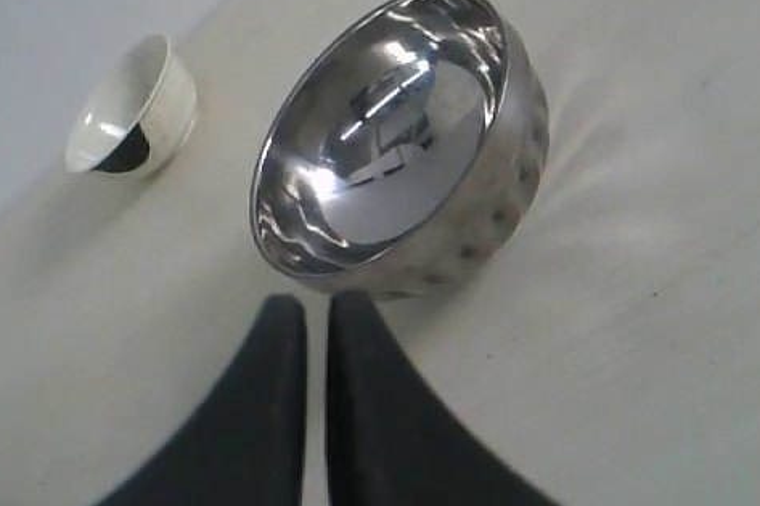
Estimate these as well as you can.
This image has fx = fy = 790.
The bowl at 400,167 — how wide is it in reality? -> 12.6 centimeters.
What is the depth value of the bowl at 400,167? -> 33.8 centimeters.
